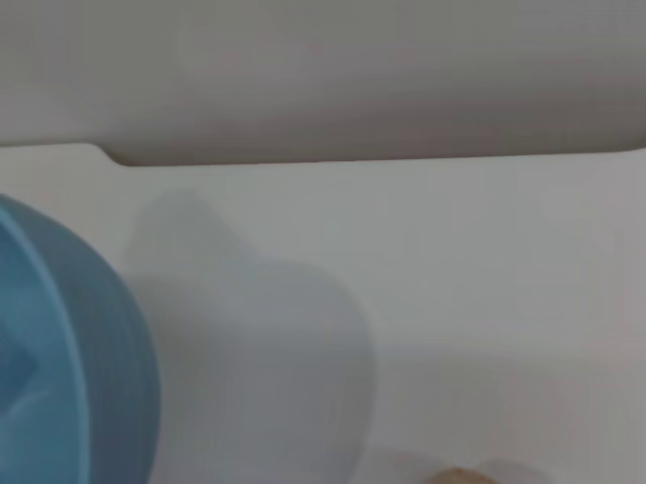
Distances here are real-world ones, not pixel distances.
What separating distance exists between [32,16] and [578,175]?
305mm

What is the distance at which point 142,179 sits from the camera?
40.2 cm

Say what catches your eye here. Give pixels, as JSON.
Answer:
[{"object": "pastry", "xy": [459, 476]}]

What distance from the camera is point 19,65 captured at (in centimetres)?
38.8

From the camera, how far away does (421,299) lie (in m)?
0.280

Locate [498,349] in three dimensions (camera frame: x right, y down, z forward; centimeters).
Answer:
(7.0, 4.4, 25.5)

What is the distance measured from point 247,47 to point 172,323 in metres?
0.151

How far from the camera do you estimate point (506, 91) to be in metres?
0.300

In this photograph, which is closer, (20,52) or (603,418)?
(603,418)

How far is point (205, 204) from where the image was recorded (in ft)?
1.206

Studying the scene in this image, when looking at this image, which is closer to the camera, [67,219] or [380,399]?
[380,399]

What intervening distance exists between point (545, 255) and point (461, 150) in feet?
0.312

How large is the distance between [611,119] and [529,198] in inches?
2.30

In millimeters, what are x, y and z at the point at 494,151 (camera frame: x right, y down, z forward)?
(91, -51, 338)

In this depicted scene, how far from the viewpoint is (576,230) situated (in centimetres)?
27.2

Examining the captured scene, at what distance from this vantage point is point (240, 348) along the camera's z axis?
11.82 inches

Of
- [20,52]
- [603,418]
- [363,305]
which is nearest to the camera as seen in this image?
[603,418]

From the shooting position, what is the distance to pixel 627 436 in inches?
8.66
